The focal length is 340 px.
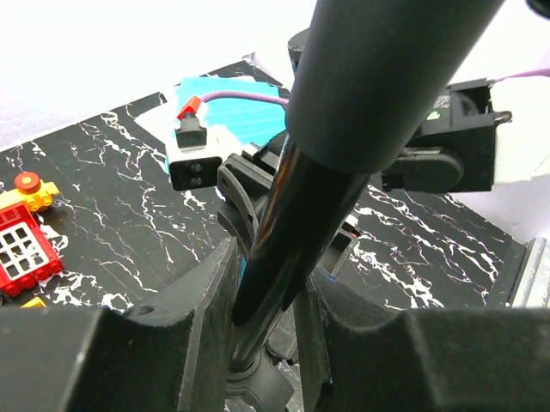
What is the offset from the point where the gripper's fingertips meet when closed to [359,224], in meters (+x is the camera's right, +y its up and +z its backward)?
(0.156, -0.008, -0.421)

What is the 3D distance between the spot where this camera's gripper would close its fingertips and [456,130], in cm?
15.7

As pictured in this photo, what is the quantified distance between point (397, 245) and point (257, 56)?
0.592 metres

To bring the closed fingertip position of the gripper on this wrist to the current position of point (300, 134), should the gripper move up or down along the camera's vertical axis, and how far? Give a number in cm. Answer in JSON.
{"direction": "up", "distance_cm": 3.3}

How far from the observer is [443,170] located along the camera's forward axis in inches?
8.89

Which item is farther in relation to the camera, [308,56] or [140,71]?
[140,71]

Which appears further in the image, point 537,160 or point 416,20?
point 537,160

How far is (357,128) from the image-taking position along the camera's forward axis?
0.061m

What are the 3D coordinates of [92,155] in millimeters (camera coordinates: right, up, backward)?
(-290, 87, -550)

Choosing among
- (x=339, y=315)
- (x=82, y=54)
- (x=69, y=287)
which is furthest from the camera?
(x=82, y=54)

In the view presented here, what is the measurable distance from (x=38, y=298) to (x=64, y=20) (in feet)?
1.301

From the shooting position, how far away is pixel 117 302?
0.415 m

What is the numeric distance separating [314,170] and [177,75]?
28.39 inches

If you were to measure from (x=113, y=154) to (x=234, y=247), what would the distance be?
1.652ft

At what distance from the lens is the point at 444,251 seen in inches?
22.50

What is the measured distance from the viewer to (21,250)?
42.4 centimetres

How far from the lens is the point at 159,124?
0.624 m

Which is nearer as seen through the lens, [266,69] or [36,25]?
[36,25]

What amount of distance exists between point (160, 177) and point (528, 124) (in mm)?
483

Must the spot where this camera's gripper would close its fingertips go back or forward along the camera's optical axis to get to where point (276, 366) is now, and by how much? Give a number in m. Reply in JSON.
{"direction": "forward", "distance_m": 0.039}

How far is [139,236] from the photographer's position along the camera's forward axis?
0.476 m

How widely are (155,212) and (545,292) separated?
0.649 m

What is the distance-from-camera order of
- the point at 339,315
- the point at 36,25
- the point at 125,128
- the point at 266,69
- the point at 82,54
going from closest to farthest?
the point at 339,315
the point at 36,25
the point at 82,54
the point at 125,128
the point at 266,69

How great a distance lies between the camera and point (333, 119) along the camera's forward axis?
0.062 metres

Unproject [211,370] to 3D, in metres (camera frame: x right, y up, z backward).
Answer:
(-0.013, -0.036, -0.076)

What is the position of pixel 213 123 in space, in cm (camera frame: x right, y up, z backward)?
(-10.7, 16.6, -65.1)

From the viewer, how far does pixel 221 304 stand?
0.303 ft
